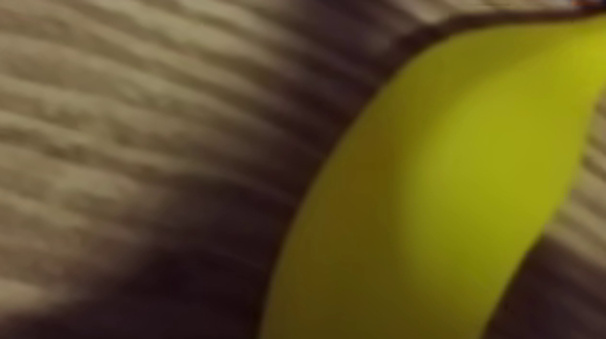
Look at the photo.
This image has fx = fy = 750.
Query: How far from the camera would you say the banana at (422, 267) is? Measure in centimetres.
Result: Estimated at 9.9 centimetres.
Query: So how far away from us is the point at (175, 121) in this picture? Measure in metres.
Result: The point at (175, 121) sits about 0.123 metres away.
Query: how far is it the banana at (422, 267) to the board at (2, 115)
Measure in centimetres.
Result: About 7.5 centimetres, straight-line.
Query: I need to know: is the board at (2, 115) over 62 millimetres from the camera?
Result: Yes.
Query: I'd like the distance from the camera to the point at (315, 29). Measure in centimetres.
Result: Around 12.0 centimetres.
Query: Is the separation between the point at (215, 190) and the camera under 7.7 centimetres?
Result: No.
